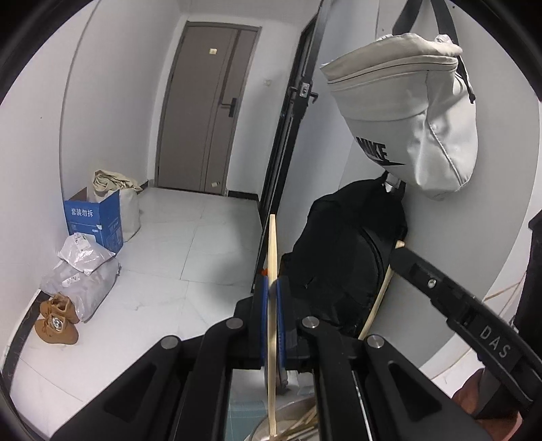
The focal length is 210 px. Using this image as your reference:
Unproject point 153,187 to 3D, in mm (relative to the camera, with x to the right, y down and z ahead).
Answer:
(-1357, -517, 2113)

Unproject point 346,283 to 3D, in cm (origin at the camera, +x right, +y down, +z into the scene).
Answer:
(12.2, 8.3, 31.4)

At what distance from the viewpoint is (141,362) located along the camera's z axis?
0.053 meters

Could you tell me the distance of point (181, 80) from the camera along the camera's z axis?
5.321ft

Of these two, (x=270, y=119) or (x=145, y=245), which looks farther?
(x=270, y=119)

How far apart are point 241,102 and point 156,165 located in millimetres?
1151

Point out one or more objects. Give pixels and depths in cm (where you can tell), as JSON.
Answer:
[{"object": "metal cup", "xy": [288, 424]}, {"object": "brown door", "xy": [210, 109], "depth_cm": 184.3}]

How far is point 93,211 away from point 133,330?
0.614 m

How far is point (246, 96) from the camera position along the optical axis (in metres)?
1.827

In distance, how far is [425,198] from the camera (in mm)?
292

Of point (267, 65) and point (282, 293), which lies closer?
point (282, 293)

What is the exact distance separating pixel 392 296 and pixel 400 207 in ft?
0.577

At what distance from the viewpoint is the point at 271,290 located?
117mm

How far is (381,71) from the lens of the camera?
144 millimetres

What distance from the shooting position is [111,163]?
1.189 metres

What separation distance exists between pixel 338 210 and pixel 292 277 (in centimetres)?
20.0

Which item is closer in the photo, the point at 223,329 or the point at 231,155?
the point at 223,329

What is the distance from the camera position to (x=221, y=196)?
2.274 m
